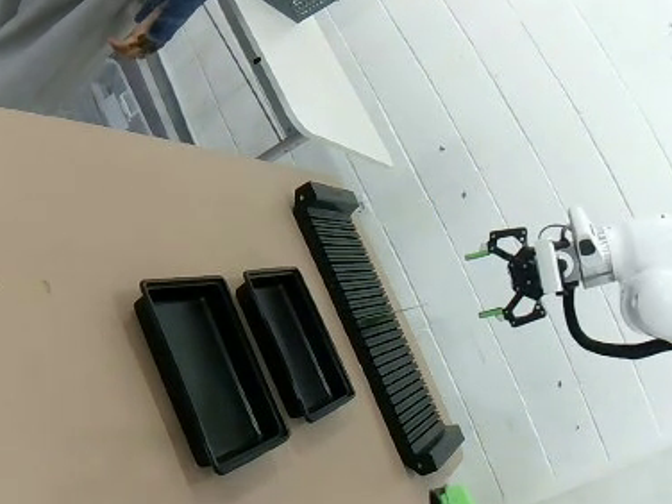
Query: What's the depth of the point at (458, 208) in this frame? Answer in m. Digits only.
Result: 2.06
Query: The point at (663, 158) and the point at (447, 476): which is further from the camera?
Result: point at (663, 158)
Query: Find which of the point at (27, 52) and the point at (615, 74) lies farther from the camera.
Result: point at (615, 74)
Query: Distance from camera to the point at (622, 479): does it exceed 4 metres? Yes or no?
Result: no
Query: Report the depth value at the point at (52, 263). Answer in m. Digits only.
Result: 0.51
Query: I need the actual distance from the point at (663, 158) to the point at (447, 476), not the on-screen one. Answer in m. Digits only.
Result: 1.27
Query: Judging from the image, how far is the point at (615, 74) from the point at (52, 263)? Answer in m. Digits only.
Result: 1.82
